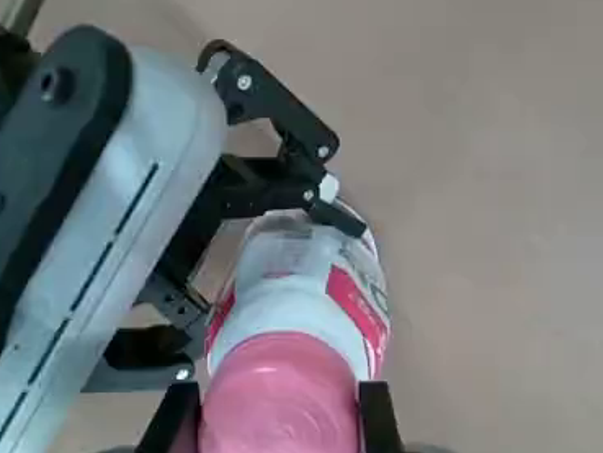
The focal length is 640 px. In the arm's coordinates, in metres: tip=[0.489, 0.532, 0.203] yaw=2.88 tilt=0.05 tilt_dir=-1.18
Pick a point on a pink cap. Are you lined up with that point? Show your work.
Pink cap: pixel (276, 421)
Where the gripper would land: (282, 407)
Gap right in the image ~ -0.001 m
Gap up in the image ~ 0.002 m
Image right, in the arm's axes = (cos(yaw), sin(yaw)) = (cos(2.88), sin(2.88)) = (-0.966, 0.259)
Image up, in the arm's axes = (-sin(yaw), cos(yaw)) = (-0.259, -0.966)
Move = gap right * image right + gap up * image up = -0.001 * (-0.966, 0.259) + 0.002 * (-0.259, -0.966) = (0.000, -0.002) m
Goal = tip + move = (0.489, 0.532) + (0.000, -0.002) = (0.489, 0.530) m
Length of the move = sqrt(0.000**2 + (-0.002)**2) = 0.002 m
Lined up (within 0.02 m)? 0.002 < 0.02, so yes
